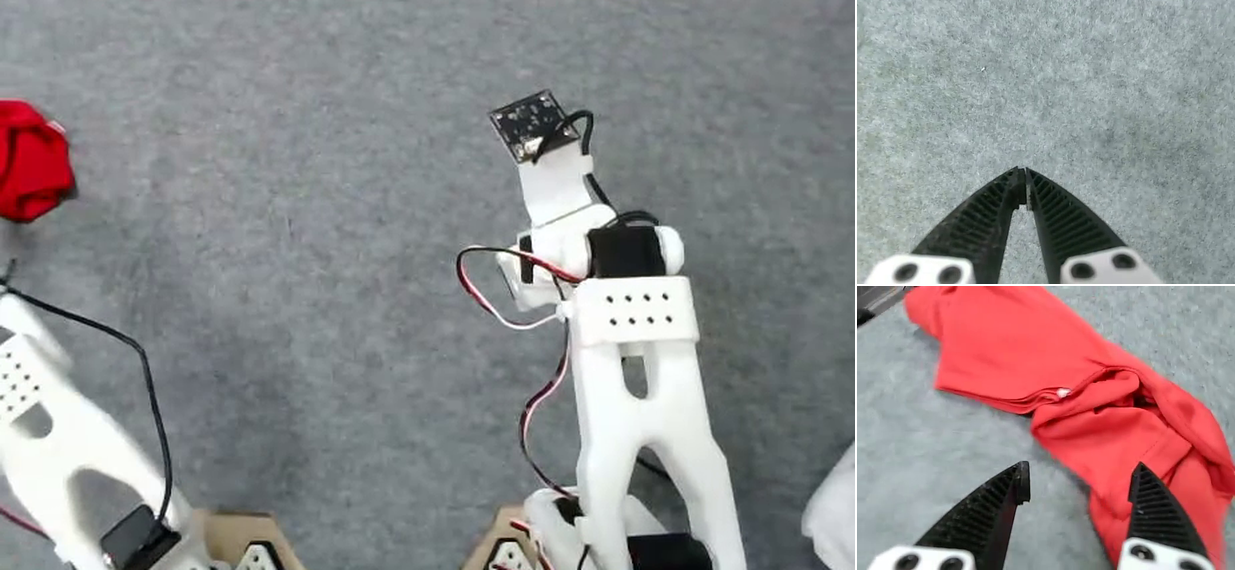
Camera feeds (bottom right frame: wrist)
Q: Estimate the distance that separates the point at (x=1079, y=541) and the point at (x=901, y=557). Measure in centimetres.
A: About 13 centimetres apart.
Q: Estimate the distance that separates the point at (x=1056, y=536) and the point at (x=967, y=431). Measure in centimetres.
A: About 10 centimetres apart.
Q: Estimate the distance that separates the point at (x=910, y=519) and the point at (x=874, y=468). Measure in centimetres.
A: About 5 centimetres apart.
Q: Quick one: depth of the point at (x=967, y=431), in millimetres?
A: Roughly 214 millimetres from the viewpoint.
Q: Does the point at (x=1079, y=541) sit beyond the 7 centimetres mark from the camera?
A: Yep.
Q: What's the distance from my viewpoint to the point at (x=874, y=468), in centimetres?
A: Somewhere near 20 centimetres.
